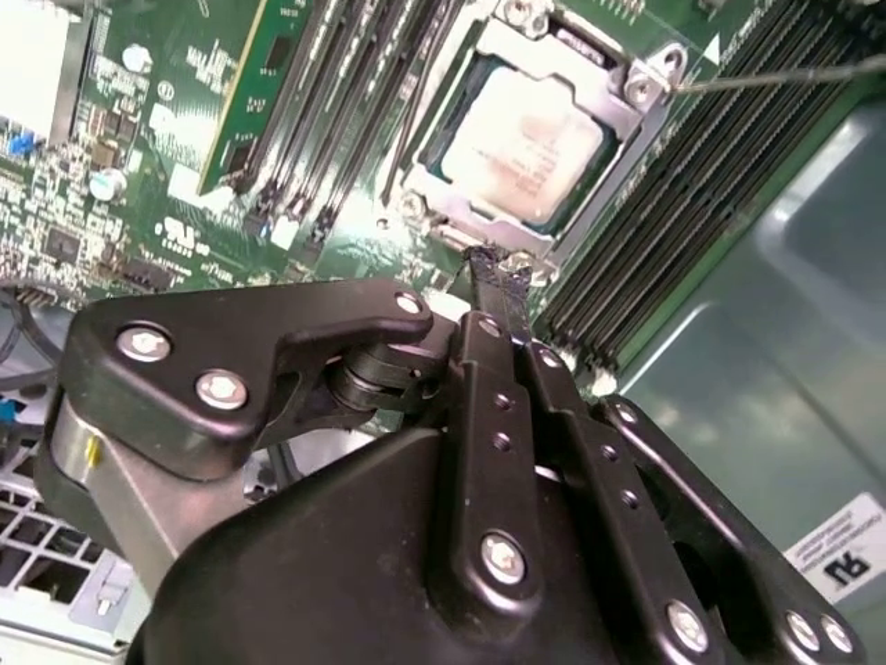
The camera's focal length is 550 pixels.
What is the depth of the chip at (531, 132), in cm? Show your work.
Actual size ~ 4.7 cm
Edge pixels: (484, 210), (563, 83)
Size in the image = sqrt((563 - 484)**2 + (210 - 83)**2) = 150 px
Depth = focal length * actual size / size in the image = 550 * 4.7 / 150 = 17.2 cm
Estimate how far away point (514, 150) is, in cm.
18.0
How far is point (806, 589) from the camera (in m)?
0.088
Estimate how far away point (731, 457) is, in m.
0.169
